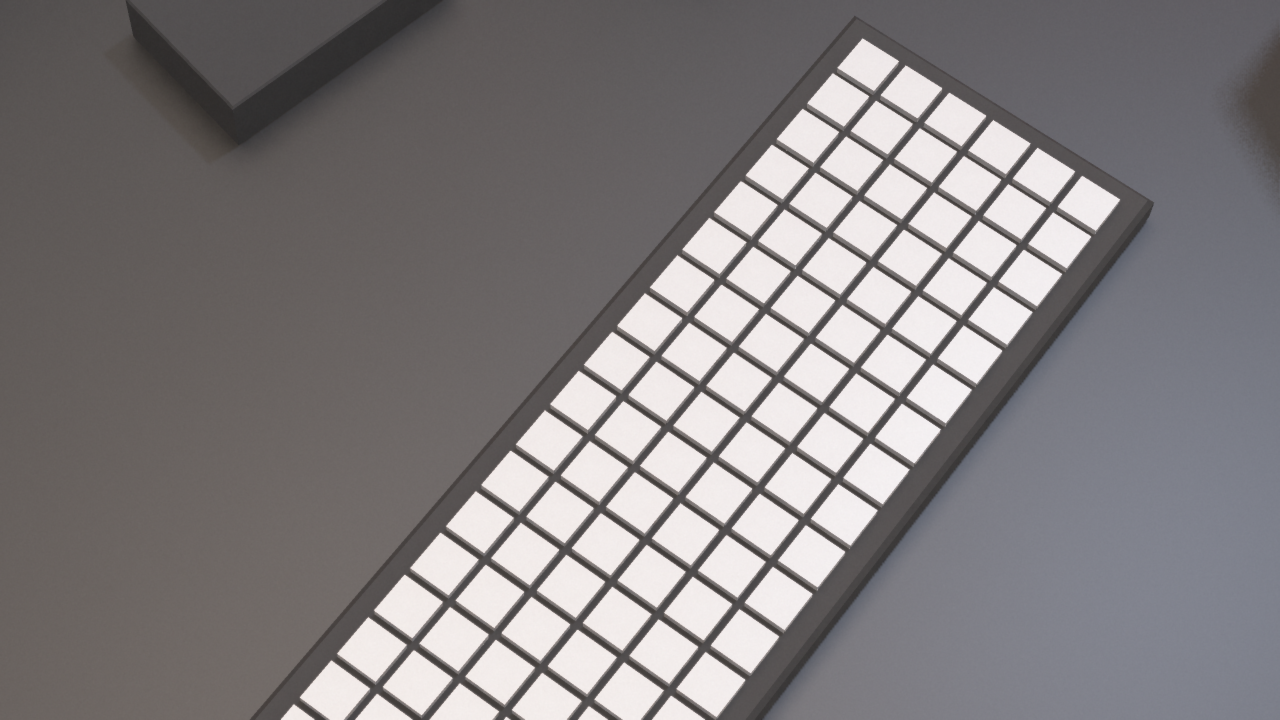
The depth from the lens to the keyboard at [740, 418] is 40 in.
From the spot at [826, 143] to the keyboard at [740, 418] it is 4 in.
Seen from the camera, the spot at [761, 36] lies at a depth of 44 in.
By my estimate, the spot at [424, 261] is 42 in from the camera.
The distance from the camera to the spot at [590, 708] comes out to 38 in.
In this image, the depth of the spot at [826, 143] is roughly 42 in.
